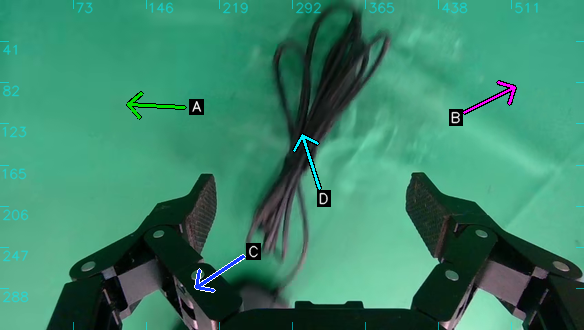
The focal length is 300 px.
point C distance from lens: 8 centimetres
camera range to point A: 14 centimetres
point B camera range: 19 centimetres
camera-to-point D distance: 17 centimetres
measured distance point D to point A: 9 centimetres
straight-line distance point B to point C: 22 centimetres
